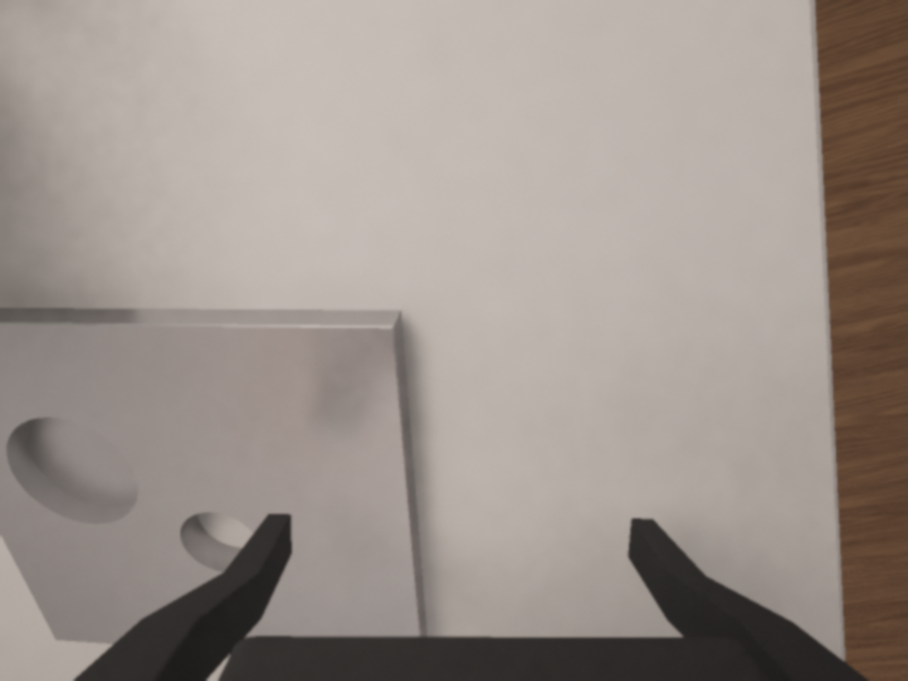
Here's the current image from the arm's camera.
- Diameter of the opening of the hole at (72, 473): 5 centimeters
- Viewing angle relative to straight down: 26 degrees
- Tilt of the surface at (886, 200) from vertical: 90 degrees
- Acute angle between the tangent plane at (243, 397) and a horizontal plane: 0 degrees
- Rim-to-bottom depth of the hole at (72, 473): 1 centimeter
